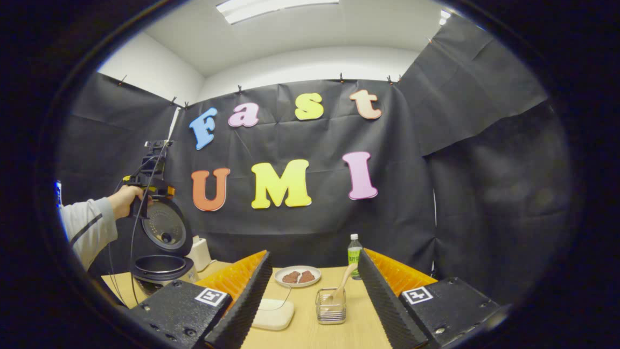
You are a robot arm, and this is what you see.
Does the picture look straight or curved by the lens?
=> It looks curved, with a wide fisheye view and dark rounded edges.
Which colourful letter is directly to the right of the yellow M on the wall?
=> The pink letter I
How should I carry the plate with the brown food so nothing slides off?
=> Keep it level
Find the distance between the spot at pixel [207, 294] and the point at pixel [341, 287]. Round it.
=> Approximately 43 centimeters
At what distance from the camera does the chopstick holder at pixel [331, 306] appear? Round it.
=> Approximately 30 centimeters
